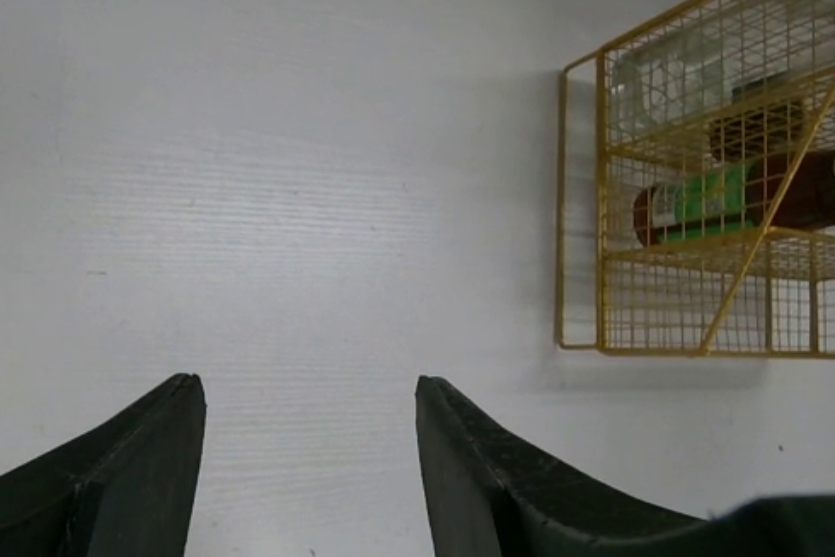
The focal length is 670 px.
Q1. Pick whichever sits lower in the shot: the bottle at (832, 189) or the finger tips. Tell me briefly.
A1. In the shot, the finger tips appear lower than the bottle at (832, 189).

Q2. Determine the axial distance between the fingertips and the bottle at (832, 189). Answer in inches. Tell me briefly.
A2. Around 8.2 inches forward.

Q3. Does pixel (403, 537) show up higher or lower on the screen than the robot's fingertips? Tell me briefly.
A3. In the 2D image, pixel (403, 537) appears lower than the robot's fingertips.

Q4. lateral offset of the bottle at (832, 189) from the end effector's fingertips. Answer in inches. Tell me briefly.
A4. Maybe 11.3 inches right.

